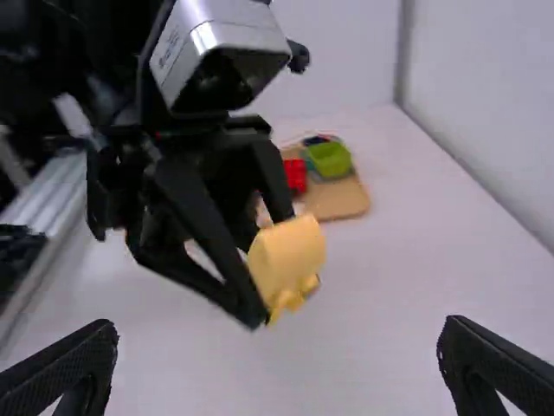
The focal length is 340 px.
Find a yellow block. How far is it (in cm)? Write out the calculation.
Location: (286, 260)
Edge pixels: (254, 280), (324, 253)
Size in the image = √((324 − 254)² + (280 − 253)²) = 75 px
Real size ≈ 3.3 cm
Depth = focal length × real size ÷ size in the image = 340 × 3.3 ÷ 75 = 15.0 cm
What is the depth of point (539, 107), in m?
0.436
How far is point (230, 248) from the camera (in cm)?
14.8
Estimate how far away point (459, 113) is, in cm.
61.3
